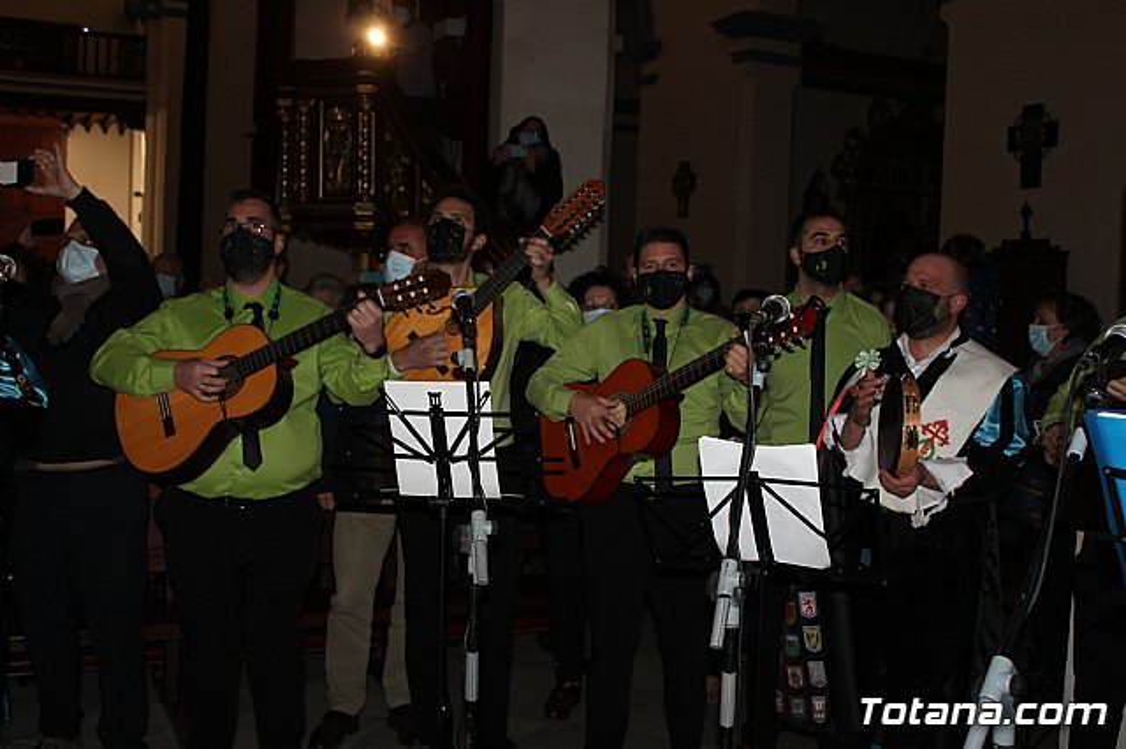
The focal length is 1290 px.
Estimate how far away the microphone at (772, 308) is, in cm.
359.4
